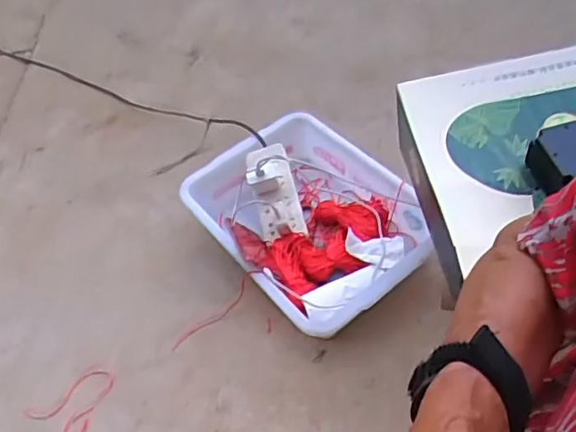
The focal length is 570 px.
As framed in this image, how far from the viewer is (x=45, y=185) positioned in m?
1.427

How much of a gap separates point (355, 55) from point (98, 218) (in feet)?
2.183

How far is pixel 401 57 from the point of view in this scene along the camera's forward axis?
4.377 feet

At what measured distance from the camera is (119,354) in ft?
3.086

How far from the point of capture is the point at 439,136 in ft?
2.337

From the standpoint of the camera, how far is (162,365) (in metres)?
0.931

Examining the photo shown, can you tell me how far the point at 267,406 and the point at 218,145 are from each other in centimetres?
59.9

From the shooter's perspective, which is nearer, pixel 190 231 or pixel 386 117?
pixel 190 231

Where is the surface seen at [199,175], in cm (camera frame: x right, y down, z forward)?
(-16.3, -7.4, 106.0)

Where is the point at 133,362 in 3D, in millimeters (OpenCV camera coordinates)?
(-249, 236, 938)

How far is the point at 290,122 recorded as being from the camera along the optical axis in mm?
1083

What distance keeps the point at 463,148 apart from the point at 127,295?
665mm

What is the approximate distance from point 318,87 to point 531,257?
1.034 m

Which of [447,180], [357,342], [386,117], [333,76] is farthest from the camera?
[333,76]

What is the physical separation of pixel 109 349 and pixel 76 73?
96.7 cm

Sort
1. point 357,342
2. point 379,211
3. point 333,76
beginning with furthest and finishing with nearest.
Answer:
point 333,76 → point 379,211 → point 357,342

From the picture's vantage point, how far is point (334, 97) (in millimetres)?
1319

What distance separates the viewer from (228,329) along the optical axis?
94.2 cm

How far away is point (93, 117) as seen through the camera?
1.443 meters

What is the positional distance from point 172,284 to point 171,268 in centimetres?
2.9

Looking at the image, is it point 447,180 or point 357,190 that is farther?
point 357,190

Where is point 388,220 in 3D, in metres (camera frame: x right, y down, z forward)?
(0.175, 0.008, 0.994)
